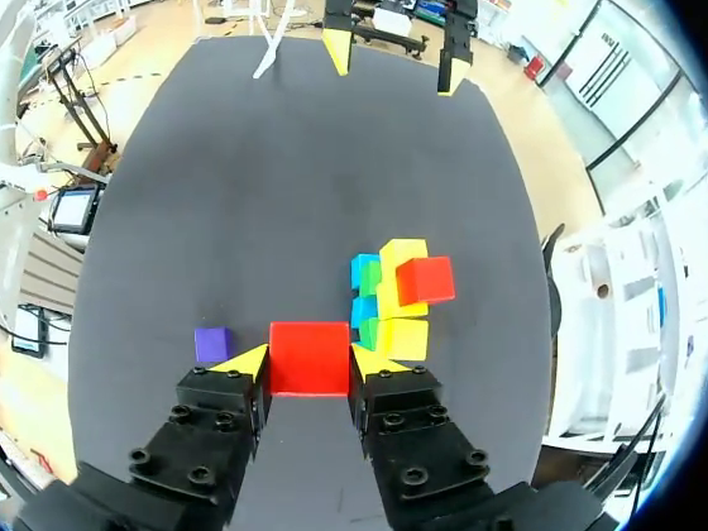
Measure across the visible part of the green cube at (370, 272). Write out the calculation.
Physical span ~ 2.9 cm
Edge pixels: (369, 294), (372, 260)
Span in the image = sqrt((372 - 369)**2 + (294 - 260)**2) = 34 px
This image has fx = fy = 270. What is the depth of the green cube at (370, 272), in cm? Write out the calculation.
Distance = focal length * physical span / span in the image = 270 * 2.9 / 34 = 23.0 cm
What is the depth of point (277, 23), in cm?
180.4
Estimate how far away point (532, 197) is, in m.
1.463
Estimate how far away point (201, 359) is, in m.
0.205
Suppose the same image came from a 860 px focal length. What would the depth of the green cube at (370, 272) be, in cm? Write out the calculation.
Distance = focal length * physical span / span in the image = 860 * 2.9 / 34 = 73.4 cm
